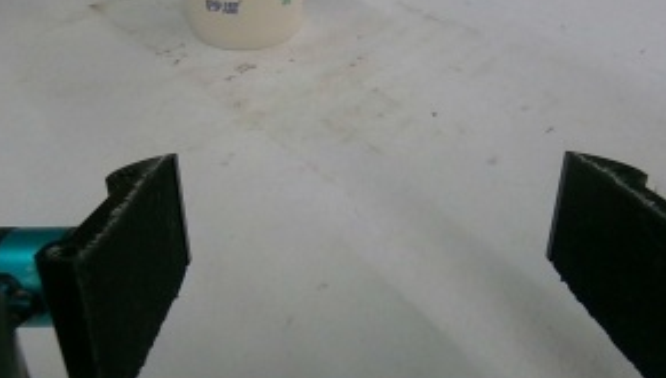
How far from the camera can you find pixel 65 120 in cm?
19.0

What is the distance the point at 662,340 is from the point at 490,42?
19.0 cm

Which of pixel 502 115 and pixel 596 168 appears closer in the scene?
pixel 596 168

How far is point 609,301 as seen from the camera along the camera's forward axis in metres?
0.090

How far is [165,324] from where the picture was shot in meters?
0.130

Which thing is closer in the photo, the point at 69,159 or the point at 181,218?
the point at 181,218

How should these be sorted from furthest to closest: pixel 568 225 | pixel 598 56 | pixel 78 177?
pixel 598 56 > pixel 78 177 > pixel 568 225

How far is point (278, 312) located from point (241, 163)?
62 mm

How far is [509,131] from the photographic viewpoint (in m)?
0.194

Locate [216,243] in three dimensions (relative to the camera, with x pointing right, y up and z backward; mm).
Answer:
(-36, -17, -150)

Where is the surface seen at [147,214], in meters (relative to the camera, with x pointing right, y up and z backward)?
(-0.034, -0.005, -0.090)

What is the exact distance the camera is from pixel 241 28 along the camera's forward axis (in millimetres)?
223

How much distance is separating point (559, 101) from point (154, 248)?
179 millimetres

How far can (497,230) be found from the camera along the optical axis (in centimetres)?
15.8

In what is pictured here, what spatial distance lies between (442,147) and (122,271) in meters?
0.133

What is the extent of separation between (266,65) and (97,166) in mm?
85

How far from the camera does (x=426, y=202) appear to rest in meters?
0.165

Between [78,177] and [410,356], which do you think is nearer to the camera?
[410,356]

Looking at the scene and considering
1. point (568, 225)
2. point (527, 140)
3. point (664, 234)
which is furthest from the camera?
point (527, 140)

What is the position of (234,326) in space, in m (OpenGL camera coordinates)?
(-0.026, -0.037, -0.131)

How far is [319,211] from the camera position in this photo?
0.161 metres

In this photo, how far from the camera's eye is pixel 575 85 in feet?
0.712

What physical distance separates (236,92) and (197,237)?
0.251ft
